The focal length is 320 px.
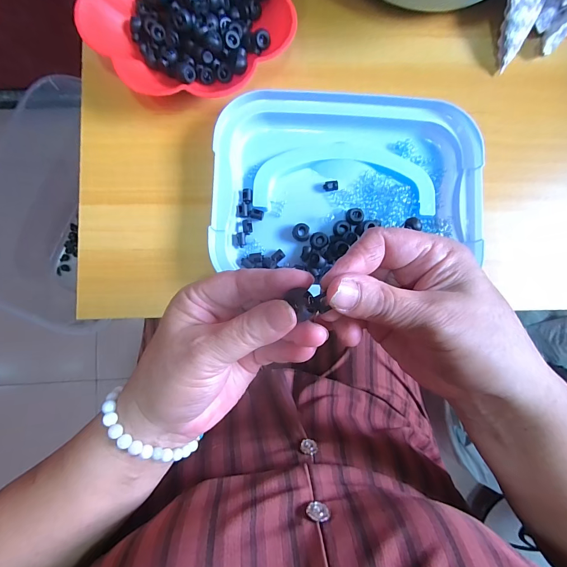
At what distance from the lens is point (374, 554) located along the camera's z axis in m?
0.172

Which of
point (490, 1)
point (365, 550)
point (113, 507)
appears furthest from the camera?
point (490, 1)

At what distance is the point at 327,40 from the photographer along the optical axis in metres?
0.363

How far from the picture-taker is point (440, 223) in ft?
1.076

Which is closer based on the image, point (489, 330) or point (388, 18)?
point (489, 330)

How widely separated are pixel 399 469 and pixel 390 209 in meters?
0.242

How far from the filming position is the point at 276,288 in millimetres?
177

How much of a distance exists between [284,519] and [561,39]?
54.9cm

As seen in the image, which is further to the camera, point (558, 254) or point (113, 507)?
point (558, 254)

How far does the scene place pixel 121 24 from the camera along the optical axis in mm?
338

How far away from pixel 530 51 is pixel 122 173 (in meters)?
0.485

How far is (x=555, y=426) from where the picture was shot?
0.553 ft

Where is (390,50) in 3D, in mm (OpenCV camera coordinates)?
(122, -266, 364)

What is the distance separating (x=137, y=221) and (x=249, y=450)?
0.818 feet

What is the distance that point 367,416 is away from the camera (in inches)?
14.50

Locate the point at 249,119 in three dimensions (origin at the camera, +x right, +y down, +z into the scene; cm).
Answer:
(-3.4, -16.4, 31.9)

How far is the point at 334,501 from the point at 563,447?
0.137 m

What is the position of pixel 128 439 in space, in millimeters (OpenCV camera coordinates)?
(-89, 90, 183)

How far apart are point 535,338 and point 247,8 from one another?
2.192ft

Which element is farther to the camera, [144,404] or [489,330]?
[144,404]

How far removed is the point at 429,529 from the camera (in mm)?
183

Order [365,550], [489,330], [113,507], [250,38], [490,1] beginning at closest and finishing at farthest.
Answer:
[489,330] < [365,550] < [113,507] < [250,38] < [490,1]

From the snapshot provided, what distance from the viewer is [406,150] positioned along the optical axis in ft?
1.121
